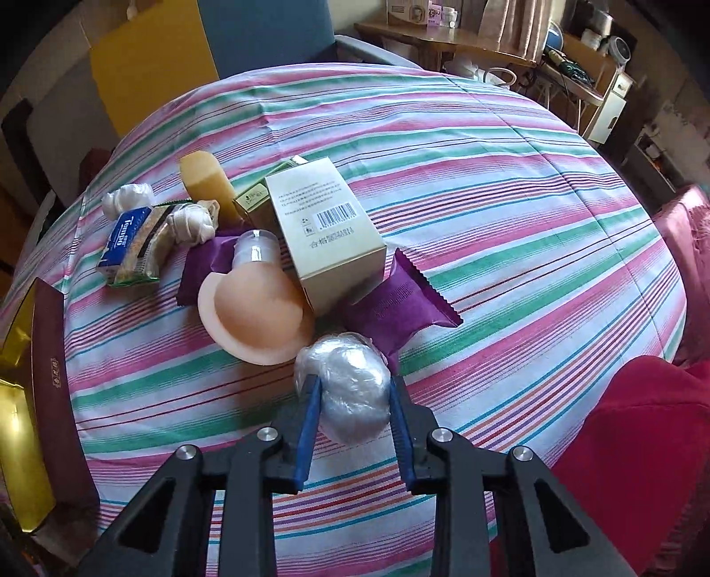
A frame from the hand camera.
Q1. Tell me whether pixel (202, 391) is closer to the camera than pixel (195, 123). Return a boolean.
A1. true

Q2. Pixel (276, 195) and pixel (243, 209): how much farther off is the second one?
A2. 2.7 cm

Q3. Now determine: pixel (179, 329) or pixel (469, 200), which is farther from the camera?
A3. pixel (469, 200)

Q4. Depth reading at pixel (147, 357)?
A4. 17.3 cm

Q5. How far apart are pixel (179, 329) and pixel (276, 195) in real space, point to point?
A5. 12.6 cm

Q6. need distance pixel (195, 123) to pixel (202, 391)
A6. 34.5 cm

